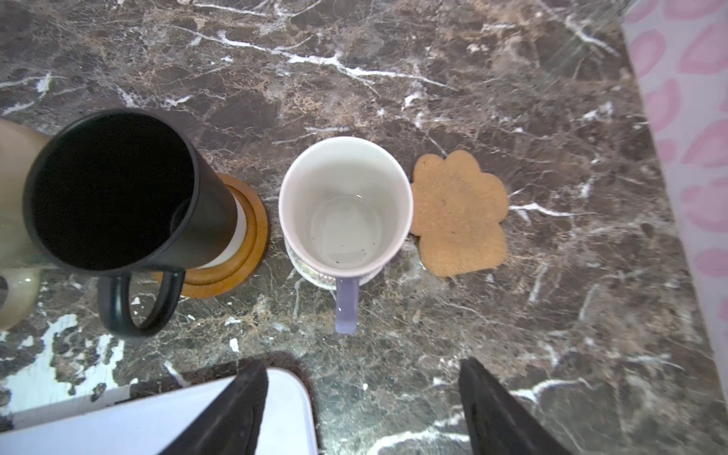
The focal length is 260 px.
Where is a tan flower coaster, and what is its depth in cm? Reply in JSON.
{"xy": [461, 198], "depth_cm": 26.5}
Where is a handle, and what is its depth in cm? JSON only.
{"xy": [347, 285], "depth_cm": 16.3}
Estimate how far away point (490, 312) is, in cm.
25.1
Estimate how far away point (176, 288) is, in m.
0.18
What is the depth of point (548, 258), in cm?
26.7
